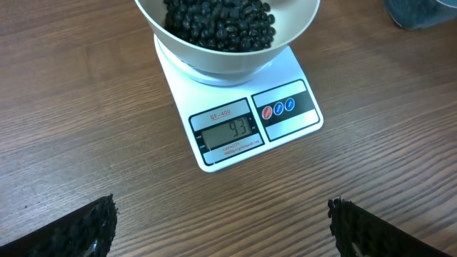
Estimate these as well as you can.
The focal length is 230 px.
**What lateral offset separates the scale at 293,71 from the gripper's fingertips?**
right 0.075 m

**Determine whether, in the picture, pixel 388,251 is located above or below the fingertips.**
below

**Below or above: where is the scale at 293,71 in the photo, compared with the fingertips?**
above

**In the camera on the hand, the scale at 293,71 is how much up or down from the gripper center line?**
up 0.013 m

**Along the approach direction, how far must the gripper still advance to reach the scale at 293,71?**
0.203 m

